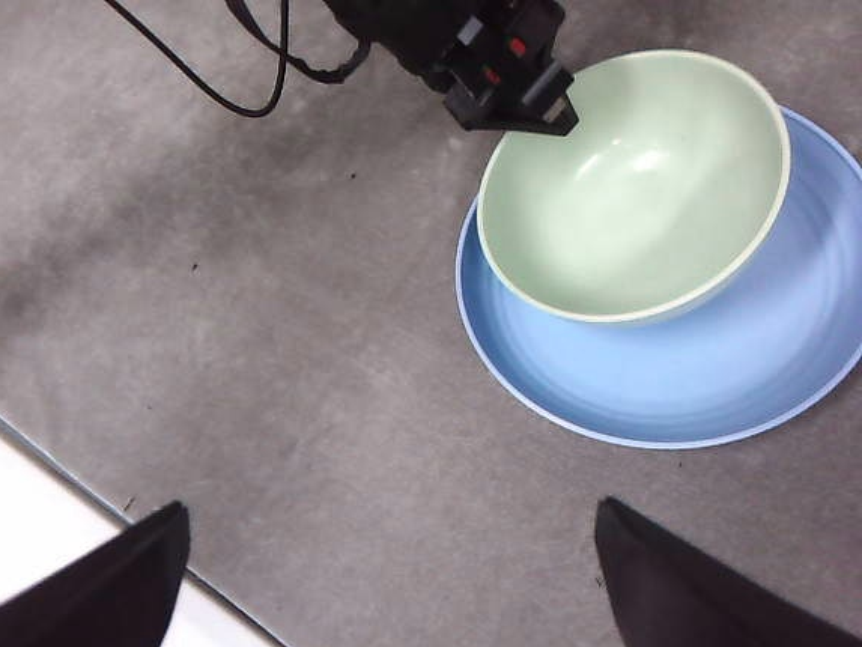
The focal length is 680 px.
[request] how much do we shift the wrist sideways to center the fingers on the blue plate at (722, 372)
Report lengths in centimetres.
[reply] It's 15.9 cm right.
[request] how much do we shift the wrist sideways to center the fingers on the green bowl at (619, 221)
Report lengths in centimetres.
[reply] It's 12.0 cm right.
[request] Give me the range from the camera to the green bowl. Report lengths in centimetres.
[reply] Roughly 36.1 cm.
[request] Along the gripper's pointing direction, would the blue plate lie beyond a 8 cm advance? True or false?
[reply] true
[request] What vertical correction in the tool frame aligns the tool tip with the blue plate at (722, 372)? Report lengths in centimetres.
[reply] Go 5.3 cm down.
